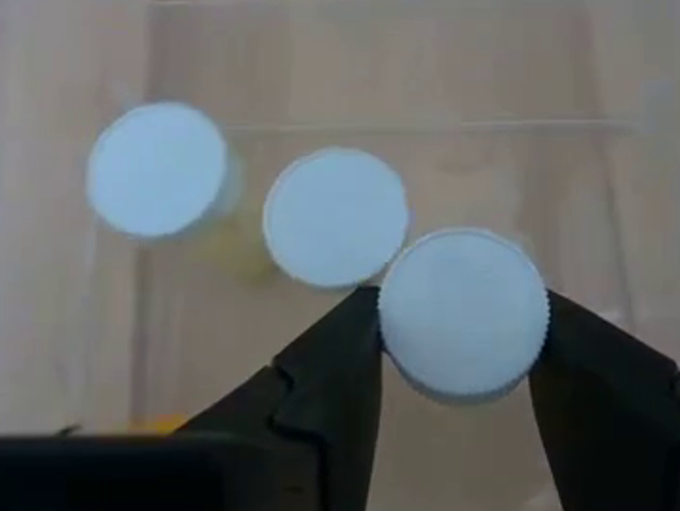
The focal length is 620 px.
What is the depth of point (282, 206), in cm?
11.2
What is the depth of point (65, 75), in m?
0.192
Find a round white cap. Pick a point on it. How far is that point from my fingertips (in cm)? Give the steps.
Where the fingertips would meet: at (461, 323), depth ≈ 11.0 cm
Round white cap: at (158, 179), depth ≈ 11.3 cm
Ahead = object depth − fingertip depth = 11.3 − 11.0 = 0.3 cm
Right of the fingertips ≈ -5.5 cm
Down from the fingertips ≈ -2.6 cm
Straight-line distance = √(ahead² + right² + down²) = √(0.3² + (-5.5)² + (-2.6)²) = 6.1 cm
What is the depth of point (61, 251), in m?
0.178
